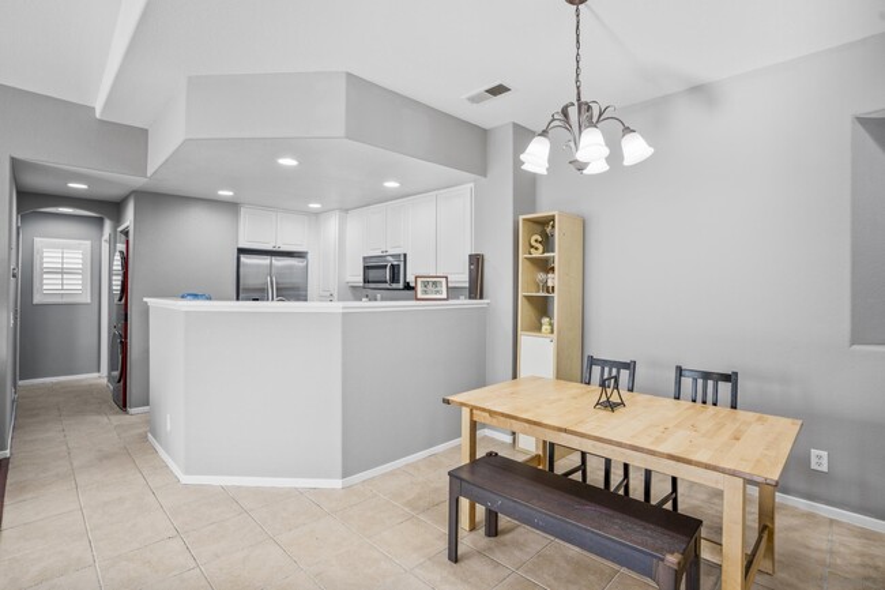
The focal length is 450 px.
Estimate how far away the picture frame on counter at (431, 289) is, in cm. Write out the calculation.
Edges: (414, 288), (448, 288)
Physical span ≈ 31.2 cm
Apparent span = 448 - 414 = 34 px
Distance = focal length × physical span / apparent span = 450 × 31.2 / 34 = 412.9 cm
